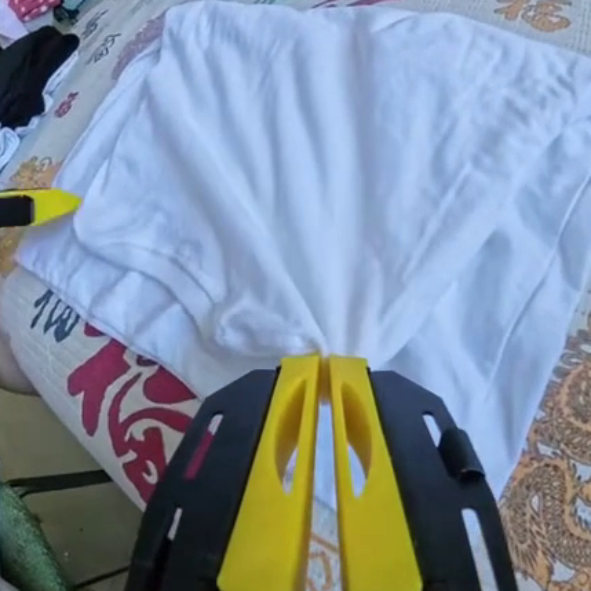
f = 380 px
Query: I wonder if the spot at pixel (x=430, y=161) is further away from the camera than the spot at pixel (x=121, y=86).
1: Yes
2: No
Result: 2
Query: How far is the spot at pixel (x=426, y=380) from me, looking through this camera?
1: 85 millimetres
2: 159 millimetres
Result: 2
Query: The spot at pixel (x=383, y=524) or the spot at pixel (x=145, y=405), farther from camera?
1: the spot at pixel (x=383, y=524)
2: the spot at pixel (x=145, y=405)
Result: 2
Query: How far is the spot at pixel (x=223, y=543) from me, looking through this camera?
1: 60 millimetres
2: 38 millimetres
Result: 1
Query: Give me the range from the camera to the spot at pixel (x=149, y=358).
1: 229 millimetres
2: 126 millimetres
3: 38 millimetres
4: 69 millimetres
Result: 1
